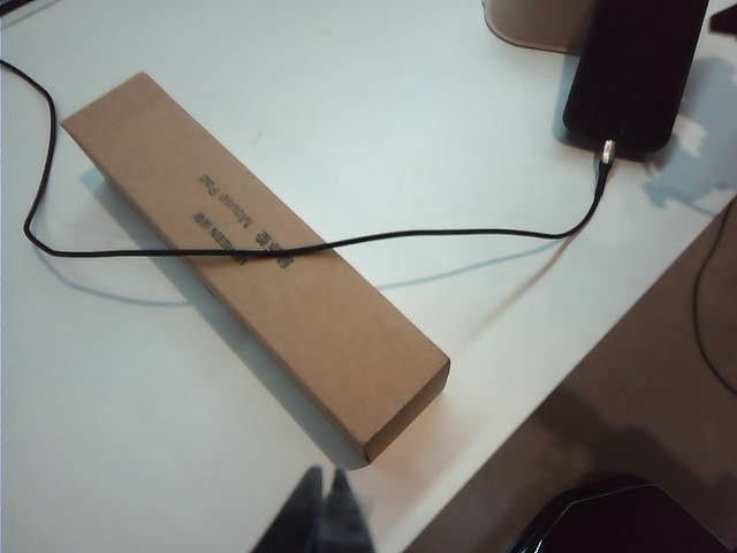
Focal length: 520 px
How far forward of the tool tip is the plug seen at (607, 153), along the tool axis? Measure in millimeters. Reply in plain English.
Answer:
That'd be 331 mm.
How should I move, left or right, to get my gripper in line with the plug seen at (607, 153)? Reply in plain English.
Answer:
Going by the photo, right.
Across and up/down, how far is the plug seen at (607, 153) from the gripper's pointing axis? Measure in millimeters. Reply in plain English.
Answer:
Shift 179 mm right and 31 mm down.
